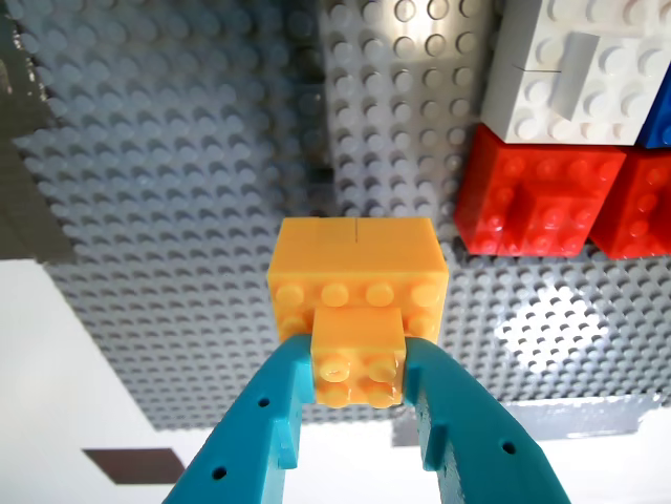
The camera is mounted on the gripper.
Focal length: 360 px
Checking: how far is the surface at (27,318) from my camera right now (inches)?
In camera coordinates, the surface at (27,318) has a depth of 5.9 inches.
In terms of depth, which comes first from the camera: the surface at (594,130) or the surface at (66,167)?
From the camera's viewpoint, the closer of the surface at (594,130) and the surface at (66,167) is the surface at (594,130).
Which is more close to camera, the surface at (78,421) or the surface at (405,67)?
The surface at (78,421) and the surface at (405,67) differ in depth, and the closer of them is the surface at (405,67).
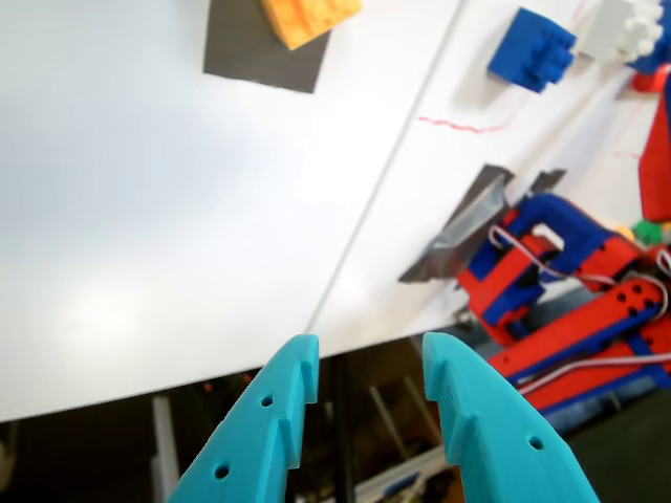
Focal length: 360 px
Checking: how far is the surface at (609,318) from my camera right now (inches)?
In camera coordinates, the surface at (609,318) has a depth of 8.7 inches.
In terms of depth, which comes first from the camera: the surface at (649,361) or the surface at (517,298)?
From the camera's viewpoint, the closer of the surface at (649,361) and the surface at (517,298) is the surface at (649,361).
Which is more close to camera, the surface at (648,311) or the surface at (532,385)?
The surface at (648,311) and the surface at (532,385) differ in depth, and the closer of them is the surface at (648,311).
